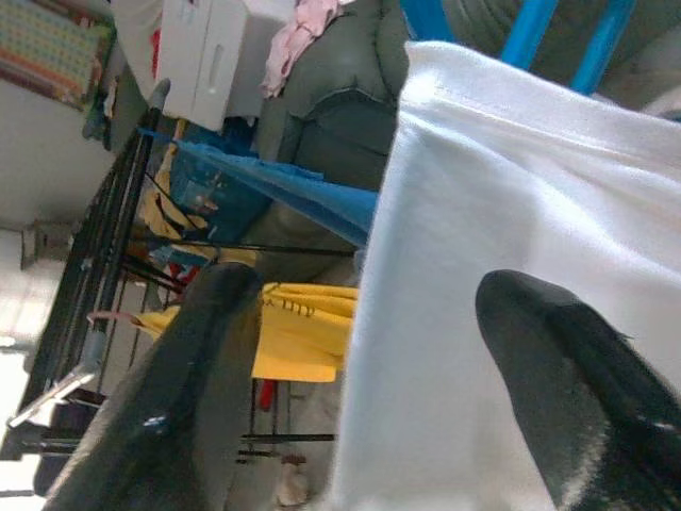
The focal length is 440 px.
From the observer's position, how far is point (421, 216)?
118 millimetres

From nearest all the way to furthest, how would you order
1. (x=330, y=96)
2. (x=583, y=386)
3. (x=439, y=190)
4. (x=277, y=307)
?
1. (x=583, y=386)
2. (x=439, y=190)
3. (x=277, y=307)
4. (x=330, y=96)

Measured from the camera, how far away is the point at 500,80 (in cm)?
11.4

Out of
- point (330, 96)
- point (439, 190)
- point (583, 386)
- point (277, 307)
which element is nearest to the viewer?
point (583, 386)

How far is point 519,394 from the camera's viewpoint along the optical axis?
84 millimetres

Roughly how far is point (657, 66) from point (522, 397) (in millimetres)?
1100

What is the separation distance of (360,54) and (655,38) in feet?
1.931

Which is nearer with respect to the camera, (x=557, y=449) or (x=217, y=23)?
(x=557, y=449)

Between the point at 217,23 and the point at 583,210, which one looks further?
the point at 217,23

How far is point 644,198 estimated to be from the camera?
5.17 inches

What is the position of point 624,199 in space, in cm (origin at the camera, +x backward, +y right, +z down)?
(-13.1, 8.5, -1.7)

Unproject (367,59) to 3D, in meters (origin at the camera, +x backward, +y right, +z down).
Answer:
(-0.900, 0.050, -0.408)

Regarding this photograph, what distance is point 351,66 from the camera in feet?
2.925

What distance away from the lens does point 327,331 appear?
2.109 feet

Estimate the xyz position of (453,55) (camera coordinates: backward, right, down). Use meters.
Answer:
(-0.109, 0.028, -0.050)

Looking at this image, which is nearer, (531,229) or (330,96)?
(531,229)

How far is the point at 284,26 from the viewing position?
1049 millimetres

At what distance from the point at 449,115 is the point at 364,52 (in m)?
0.881

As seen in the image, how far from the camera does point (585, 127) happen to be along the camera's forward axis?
123 mm

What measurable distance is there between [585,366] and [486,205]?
65mm

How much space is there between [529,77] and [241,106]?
1.166m

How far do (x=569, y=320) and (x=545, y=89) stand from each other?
0.076m

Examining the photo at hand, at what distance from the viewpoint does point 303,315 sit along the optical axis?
608 mm
